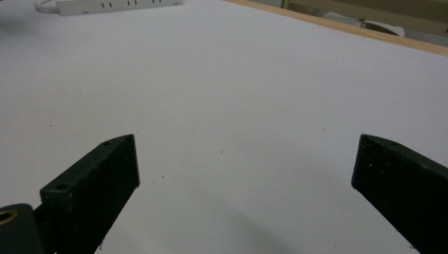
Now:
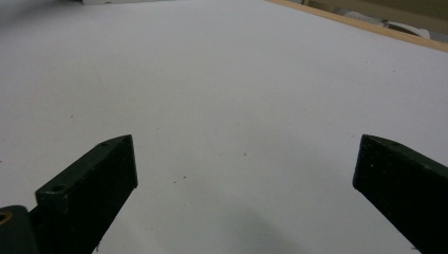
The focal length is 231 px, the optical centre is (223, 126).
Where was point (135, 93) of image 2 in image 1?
[115, 99]
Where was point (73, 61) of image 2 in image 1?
[51, 71]
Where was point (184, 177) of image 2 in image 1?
[163, 177]
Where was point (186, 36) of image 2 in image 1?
[165, 42]
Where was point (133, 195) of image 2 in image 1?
hidden
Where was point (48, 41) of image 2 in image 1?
[25, 53]
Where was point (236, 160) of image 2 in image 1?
[213, 158]
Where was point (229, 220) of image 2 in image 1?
[207, 215]
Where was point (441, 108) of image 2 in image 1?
[407, 98]
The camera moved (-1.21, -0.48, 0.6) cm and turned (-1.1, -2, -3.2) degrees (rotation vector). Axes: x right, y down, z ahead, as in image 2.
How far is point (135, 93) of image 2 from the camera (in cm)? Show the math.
Same point in image 1: (115, 99)
Lens distortion: small
Without the rotation = (115, 99) rotated by (1.1, 2, 3.2) degrees = (126, 89)
Disparity in x = 126 - 135 = -9 px, too small to triangulate
Depth by eye ≈ 23.0 cm
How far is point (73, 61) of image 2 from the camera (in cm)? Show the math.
Same point in image 1: (51, 71)
Lens distortion: small
Without the rotation = (51, 71) rotated by (1.1, 2, 3.2) degrees = (66, 59)
Disparity in x = 66 - 73 = -7 px, too small to triangulate
Depth by eye ≈ 26.9 cm
